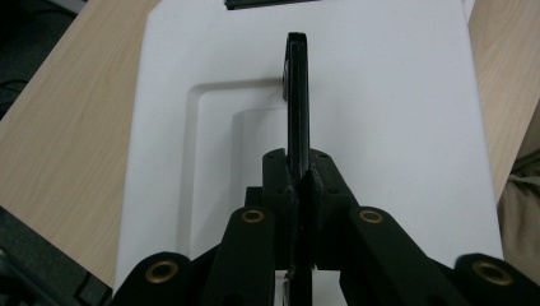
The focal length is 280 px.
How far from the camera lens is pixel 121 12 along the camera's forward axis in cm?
41.0

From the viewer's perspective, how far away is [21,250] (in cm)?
109.2

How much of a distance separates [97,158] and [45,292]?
105.9 cm

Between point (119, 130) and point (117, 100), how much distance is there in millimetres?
45

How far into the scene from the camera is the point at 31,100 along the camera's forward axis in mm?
398

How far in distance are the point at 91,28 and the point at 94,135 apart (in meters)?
0.17

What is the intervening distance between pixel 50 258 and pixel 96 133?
1031mm

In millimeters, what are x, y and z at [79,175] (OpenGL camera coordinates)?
(-246, -28, -355)

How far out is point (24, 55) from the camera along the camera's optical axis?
1372mm

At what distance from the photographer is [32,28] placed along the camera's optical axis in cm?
140.4

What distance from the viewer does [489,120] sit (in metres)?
0.30

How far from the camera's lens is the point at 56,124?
0.38 meters

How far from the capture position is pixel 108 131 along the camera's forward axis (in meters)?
0.36

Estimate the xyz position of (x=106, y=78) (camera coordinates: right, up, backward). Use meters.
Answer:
(-0.230, 0.105, -0.386)

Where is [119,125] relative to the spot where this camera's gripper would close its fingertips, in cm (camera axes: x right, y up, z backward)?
(-20.9, 4.4, -24.9)

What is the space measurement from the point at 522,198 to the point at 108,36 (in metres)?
0.63

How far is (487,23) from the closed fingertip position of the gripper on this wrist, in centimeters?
36.5

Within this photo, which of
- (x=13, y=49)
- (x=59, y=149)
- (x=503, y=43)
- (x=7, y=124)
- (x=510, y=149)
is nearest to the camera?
(x=510, y=149)

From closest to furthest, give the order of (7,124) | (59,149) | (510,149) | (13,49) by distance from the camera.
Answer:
(510,149) → (59,149) → (7,124) → (13,49)

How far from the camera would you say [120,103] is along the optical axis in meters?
0.37

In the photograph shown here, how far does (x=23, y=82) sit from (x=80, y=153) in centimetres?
139.8

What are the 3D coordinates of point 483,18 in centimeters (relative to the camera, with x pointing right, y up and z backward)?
(25.5, 16.1, -32.9)

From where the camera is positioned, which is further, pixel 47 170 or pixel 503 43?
pixel 47 170

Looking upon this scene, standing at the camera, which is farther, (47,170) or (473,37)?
(47,170)

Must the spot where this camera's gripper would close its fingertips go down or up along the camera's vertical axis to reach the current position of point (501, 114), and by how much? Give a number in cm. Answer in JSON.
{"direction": "up", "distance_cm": 5.0}

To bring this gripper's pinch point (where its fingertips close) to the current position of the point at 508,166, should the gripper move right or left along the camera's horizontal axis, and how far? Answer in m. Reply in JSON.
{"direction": "right", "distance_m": 0.240}

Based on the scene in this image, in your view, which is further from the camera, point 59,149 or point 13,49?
point 13,49
